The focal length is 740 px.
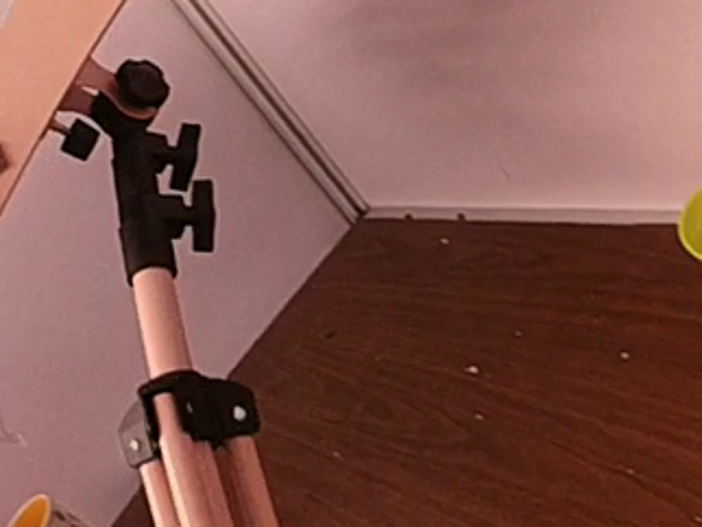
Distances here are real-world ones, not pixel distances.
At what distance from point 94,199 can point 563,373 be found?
0.574m

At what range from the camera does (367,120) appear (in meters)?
0.847

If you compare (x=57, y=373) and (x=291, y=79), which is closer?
(x=57, y=373)

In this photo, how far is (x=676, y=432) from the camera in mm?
428

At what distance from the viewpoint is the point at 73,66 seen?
273mm

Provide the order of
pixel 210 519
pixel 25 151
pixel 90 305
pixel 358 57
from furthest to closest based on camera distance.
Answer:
pixel 90 305
pixel 358 57
pixel 25 151
pixel 210 519

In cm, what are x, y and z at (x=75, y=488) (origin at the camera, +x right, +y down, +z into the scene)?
(-34.1, 26.5, 82.9)

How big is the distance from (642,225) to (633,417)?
206mm

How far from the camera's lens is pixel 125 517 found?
0.788 m

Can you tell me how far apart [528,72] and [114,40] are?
50.4 cm

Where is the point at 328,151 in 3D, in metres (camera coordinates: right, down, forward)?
(-0.031, -0.146, 0.963)

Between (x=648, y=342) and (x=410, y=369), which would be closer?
(x=648, y=342)

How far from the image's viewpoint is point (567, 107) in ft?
1.999

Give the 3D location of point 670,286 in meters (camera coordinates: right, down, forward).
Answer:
(0.242, 0.017, 0.527)

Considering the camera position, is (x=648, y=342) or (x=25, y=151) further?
(x=648, y=342)

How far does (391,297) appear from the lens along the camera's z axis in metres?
0.768

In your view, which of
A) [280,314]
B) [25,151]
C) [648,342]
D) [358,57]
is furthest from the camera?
[280,314]

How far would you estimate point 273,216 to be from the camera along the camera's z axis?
96.6cm

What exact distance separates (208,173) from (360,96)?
0.730 feet

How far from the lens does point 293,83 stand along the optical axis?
902 mm

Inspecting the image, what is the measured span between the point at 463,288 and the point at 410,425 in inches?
6.25

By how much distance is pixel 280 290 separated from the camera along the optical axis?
38.33 inches

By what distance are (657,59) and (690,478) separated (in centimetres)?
30.4
